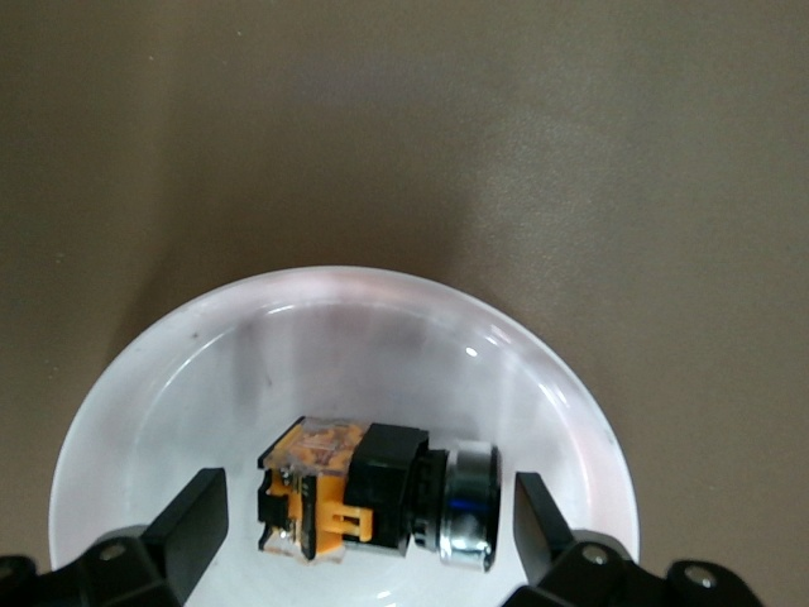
How far away does the plate at x=367, y=344 sit from the point where this was shot (centimetres)? Round it.
around 16cm

Where is the plate at x=367, y=344 vertically relative to where my hand is pointing, in the wrist camera image (centimetres)? Round it.
5cm up

